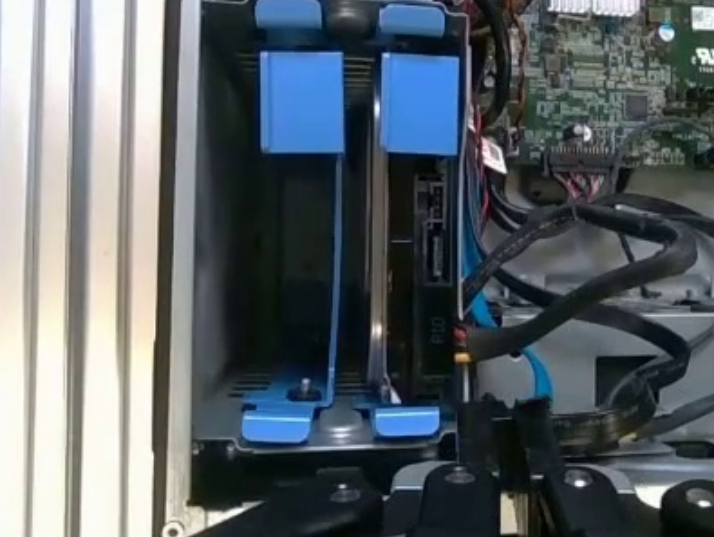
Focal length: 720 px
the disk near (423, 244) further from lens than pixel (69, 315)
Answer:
no
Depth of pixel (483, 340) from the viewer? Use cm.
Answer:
I'd estimate 18.3 cm.
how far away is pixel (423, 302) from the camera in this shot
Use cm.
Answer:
19.0 cm from the camera.
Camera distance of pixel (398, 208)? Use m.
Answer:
Roughly 0.190 m.
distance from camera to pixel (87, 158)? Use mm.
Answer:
Depth: 330 mm.
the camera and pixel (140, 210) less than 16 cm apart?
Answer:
no
